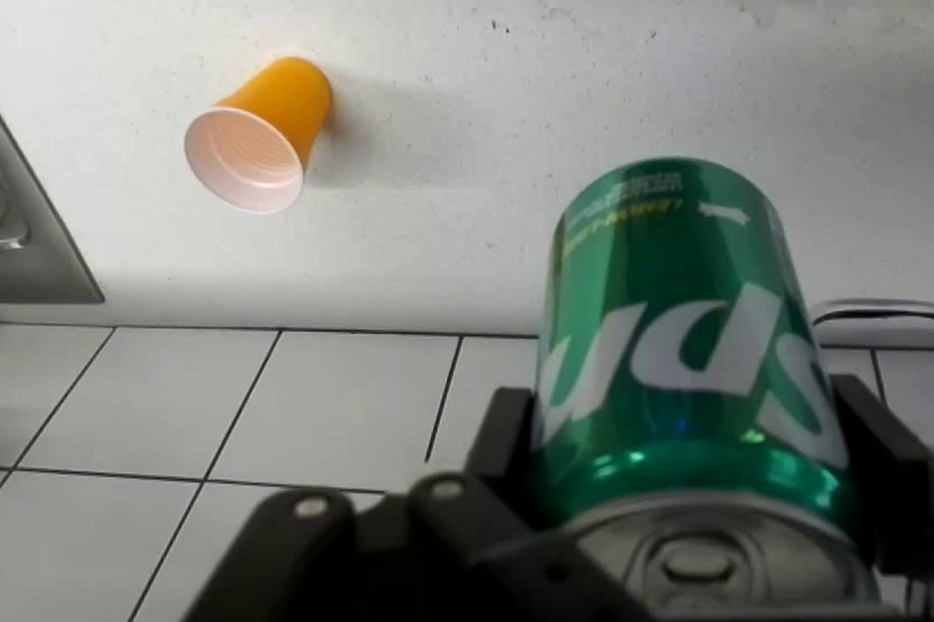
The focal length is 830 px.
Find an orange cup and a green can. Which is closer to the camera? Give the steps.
Orange cup: at (221, 135), depth ≈ 62.9 cm
Green can: at (686, 408), depth ≈ 12.6 cm
Compare the depths: 12.6 < 62.9
Answer: green can
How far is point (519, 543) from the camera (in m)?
0.10
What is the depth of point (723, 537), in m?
0.12
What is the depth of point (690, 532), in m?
0.12
